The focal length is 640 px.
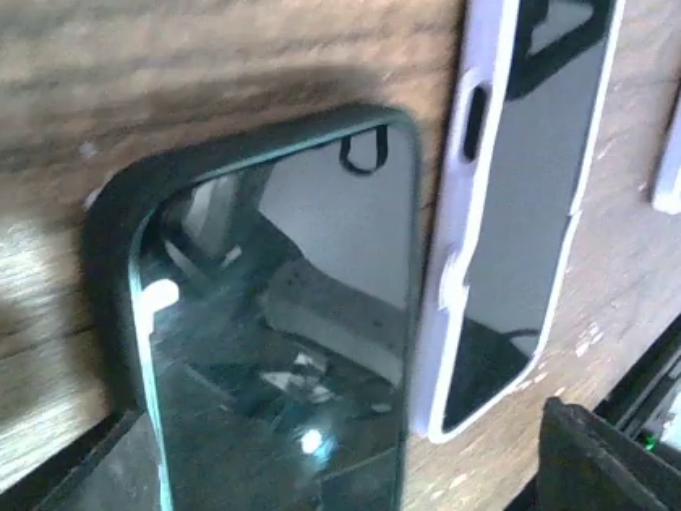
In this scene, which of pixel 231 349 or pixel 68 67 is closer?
pixel 68 67

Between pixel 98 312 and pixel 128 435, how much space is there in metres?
0.025

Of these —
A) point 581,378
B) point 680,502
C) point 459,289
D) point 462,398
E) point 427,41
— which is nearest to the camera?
point 680,502

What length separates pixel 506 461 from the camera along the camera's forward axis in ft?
0.950

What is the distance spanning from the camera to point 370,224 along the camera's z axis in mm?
132

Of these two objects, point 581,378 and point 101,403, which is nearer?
point 101,403

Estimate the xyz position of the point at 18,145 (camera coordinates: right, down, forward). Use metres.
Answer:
(-0.044, -0.015, 0.085)

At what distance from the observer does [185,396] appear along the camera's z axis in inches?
4.27

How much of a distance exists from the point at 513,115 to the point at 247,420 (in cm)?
9.9

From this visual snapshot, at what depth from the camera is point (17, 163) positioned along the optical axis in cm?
8.6

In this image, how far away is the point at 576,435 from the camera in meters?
0.080

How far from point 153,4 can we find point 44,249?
0.130ft

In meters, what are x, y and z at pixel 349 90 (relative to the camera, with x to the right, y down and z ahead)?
(0.002, -0.034, 0.131)

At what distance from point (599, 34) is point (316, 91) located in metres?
0.110

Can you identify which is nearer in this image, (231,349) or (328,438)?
(231,349)

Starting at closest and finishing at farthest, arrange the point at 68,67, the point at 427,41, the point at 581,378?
the point at 68,67 → the point at 427,41 → the point at 581,378

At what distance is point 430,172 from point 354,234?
0.043m

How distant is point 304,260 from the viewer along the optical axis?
0.120 metres

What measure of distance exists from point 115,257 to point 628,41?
0.723 ft

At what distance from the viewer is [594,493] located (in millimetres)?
74

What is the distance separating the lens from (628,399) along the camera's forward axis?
0.451 meters

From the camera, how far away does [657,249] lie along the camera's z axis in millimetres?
376

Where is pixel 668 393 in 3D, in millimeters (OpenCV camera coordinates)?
(254, 106, 495)
